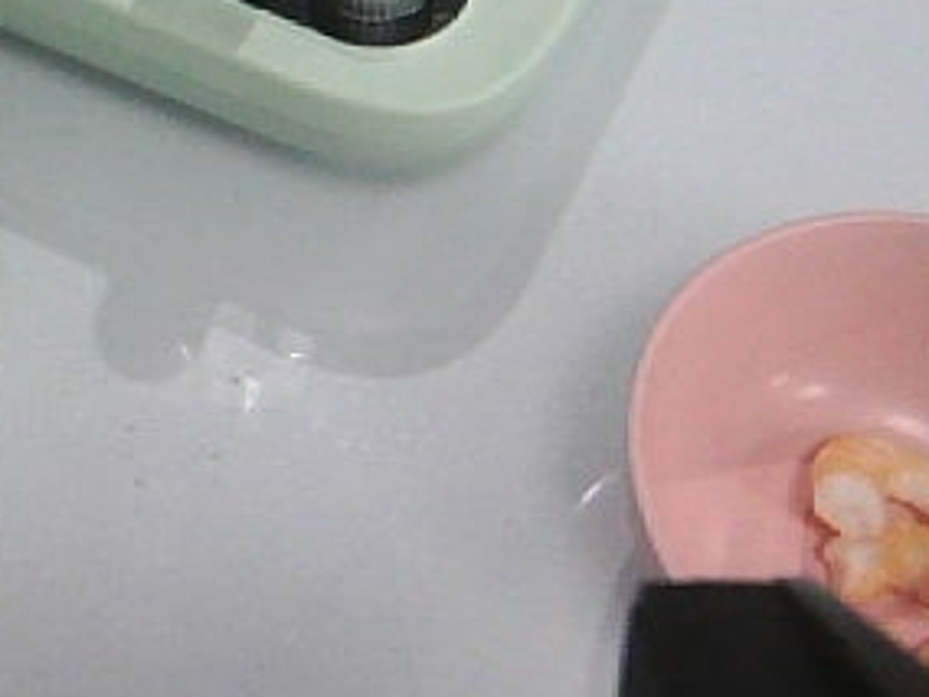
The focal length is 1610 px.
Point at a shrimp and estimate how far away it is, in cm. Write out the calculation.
Position in the image: (911, 535)
Edges: (904, 443), (904, 590)
Apparent span = 590 - 443 = 147 px
Real span ≈ 3.7 cm
Distance from the camera = focal length · real span / apparent span = 1610 · 3.7 / 147 = 40.5 cm
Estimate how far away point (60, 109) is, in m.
0.468
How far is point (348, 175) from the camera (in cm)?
45.9
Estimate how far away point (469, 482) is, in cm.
40.8
